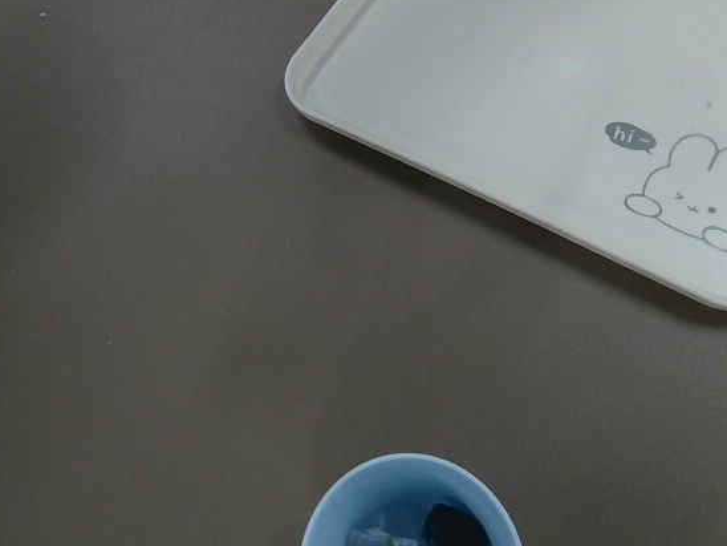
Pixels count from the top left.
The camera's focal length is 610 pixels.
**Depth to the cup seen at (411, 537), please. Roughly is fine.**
0.27 metres

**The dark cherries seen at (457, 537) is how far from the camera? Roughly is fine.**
0.25 metres

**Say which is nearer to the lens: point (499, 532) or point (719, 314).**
point (499, 532)

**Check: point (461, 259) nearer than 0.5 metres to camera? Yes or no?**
yes

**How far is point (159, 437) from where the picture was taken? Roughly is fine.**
0.32 metres

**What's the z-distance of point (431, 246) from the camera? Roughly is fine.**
0.34 metres

